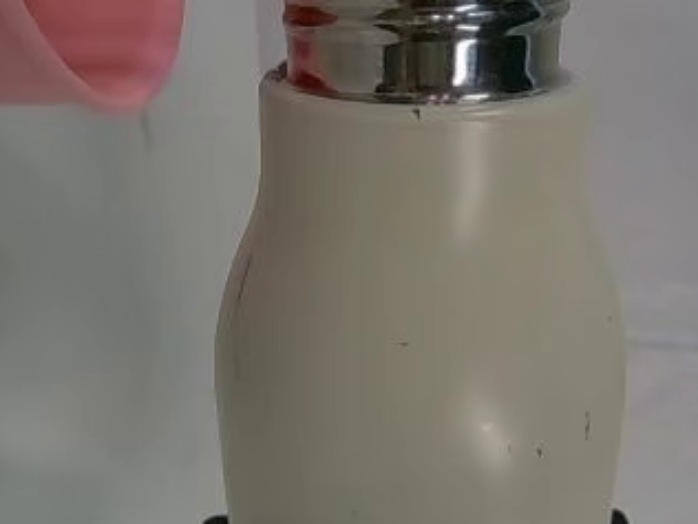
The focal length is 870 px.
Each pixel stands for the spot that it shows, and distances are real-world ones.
Straight-line distance, pixel 641,109 to pixel 453,326: 43.8 centimeters.
From the camera's viewpoint, the closer of pixel 590,85 and pixel 584,511 is pixel 584,511.
From pixel 515,341 to pixel 584,511 it is 3.5 centimeters.
Pixel 590,32 sits 51.4 centimeters from the camera.
When pixel 515,341 and pixel 681,217 are compared by camera distance, the farther is pixel 681,217.
The range from the camera to pixel 641,109 is 51.2 centimeters.
The image puts pixel 453,326 at a depth of 11.7 centimeters.
A straight line from pixel 590,32 to pixel 590,85 would be 3.1 centimeters long.
